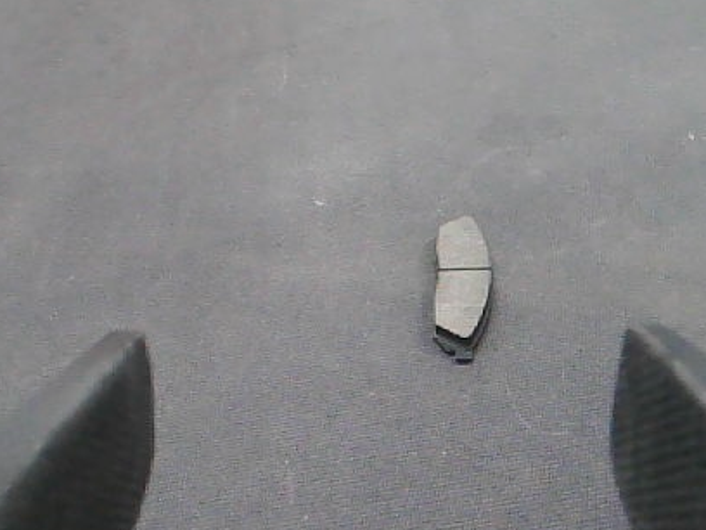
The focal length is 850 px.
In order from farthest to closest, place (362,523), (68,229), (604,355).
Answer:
(68,229) > (604,355) > (362,523)

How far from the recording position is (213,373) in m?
0.51

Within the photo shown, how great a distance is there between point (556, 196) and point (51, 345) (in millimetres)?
341

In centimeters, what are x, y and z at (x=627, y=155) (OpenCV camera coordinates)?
(19.7, -7.9, 60.4)

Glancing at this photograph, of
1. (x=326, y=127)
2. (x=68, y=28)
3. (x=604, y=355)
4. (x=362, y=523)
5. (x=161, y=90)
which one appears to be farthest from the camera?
(x=68, y=28)

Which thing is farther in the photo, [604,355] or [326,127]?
[326,127]

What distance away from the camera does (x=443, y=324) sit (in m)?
0.50

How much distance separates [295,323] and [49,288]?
0.562 feet

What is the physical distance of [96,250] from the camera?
1.965 ft

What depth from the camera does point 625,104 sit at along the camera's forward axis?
2.117ft

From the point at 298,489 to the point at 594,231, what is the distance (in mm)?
251

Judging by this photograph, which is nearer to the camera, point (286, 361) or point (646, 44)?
point (286, 361)

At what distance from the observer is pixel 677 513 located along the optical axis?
0.338 ft

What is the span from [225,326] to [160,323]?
1.68 inches

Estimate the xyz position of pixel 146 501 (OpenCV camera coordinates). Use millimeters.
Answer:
(-105, 120, 462)

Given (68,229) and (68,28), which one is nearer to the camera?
(68,229)

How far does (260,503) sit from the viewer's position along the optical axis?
0.45 m

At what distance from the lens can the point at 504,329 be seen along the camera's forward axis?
509mm

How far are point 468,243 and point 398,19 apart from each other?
317mm

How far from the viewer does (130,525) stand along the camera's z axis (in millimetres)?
115

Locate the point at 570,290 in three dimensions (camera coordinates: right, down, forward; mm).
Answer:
(133, 15, 524)

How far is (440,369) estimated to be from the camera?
495mm
